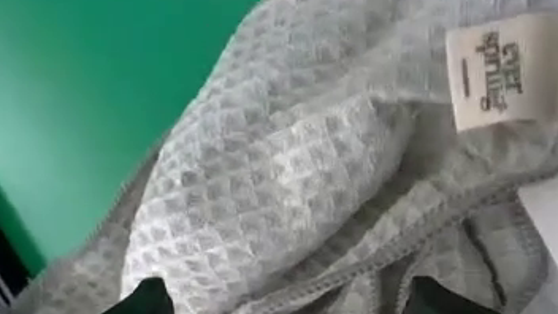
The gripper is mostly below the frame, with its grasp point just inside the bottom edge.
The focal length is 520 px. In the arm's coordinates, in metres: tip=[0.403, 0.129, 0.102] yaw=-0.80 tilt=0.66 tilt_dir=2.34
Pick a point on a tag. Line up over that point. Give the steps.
Tag: pixel (506, 68)
Where the gripper would land: (364, 248)
Offset right in the picture ≈ 0.025 m
Offset up in the picture ≈ 0.046 m
Picture right, in the arm's axes = (cos(yaw), sin(yaw)) = (cos(-0.80), sin(-0.80)) = (0.697, -0.717)
Picture up, in the arm's axes = (-sin(yaw), cos(yaw)) = (0.717, 0.697)
Move = offset right * picture right + offset up * picture up = 0.025 * (0.697, -0.717) + 0.046 * (0.717, 0.697) = (0.050, 0.014) m
Goal = tip + move = (0.403, 0.129) + (0.050, 0.014) = (0.453, 0.143) m
Length of the move = sqrt(0.050^2 + 0.014^2) = 0.052 m
Lined up to begin with (within 0.02 m)? 0.052 >= 0.02, so no
